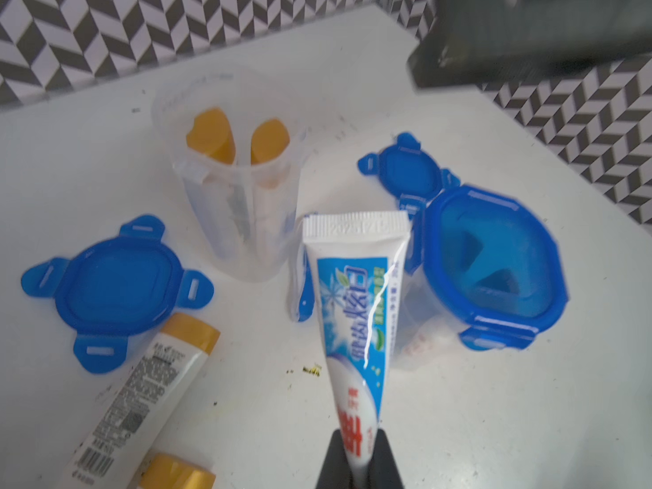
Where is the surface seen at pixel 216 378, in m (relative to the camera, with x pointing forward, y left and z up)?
(0.233, 0.085, -0.099)

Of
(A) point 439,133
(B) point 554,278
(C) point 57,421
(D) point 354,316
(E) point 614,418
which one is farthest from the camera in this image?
(A) point 439,133

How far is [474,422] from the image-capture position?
243mm

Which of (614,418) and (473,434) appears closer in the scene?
(473,434)

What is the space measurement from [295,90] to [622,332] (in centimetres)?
48.9

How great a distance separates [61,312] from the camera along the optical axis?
239mm

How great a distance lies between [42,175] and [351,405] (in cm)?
36.4

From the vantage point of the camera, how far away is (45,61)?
0.352 m

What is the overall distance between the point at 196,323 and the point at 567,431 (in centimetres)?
33.8

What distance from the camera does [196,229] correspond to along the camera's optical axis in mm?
295

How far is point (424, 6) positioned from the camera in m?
0.576

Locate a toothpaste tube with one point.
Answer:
[355, 307]

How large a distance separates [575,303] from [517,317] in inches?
10.86

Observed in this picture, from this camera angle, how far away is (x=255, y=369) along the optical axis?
23.9cm

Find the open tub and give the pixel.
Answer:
(229, 247)

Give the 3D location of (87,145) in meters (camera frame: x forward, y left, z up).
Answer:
(0.327, 0.239, 0.092)

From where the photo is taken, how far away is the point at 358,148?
0.387 meters

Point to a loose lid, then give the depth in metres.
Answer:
(113,290), 0.250 metres

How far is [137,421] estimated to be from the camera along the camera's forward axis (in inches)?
7.68

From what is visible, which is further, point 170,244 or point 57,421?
point 170,244
